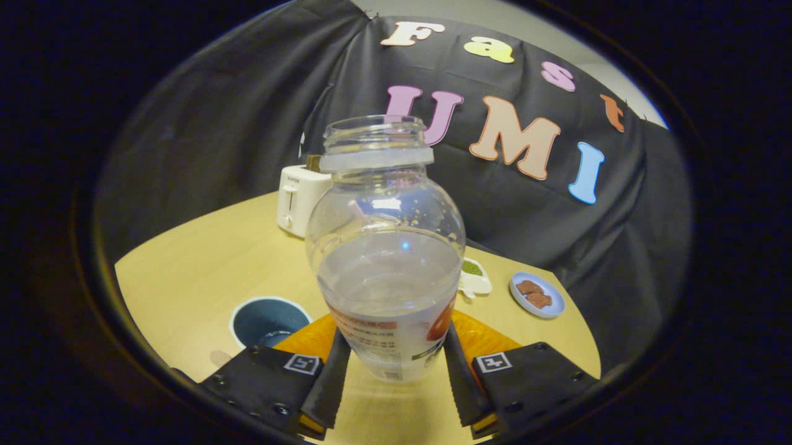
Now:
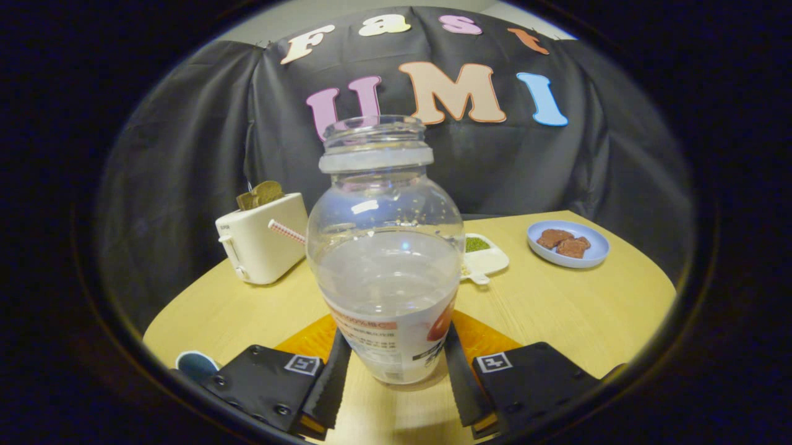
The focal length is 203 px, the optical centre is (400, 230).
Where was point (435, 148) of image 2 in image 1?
[477, 179]
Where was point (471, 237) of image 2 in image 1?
[471, 262]
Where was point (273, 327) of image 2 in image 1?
[304, 284]
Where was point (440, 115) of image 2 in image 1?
[495, 154]
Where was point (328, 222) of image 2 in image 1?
moved
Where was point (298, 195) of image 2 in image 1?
hidden
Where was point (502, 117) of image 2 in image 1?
[543, 176]
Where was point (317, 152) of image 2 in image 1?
hidden
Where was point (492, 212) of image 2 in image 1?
[493, 247]
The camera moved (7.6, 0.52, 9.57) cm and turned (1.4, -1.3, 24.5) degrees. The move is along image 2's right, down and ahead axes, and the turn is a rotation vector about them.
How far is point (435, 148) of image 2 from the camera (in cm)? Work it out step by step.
In image 1: (477, 179)
Lens distortion: too large to triangulate
Estimated depth: about 60.9 cm
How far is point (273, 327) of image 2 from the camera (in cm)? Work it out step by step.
In image 1: (304, 284)
Lens distortion: too large to triangulate
Estimated depth: about 21.2 cm
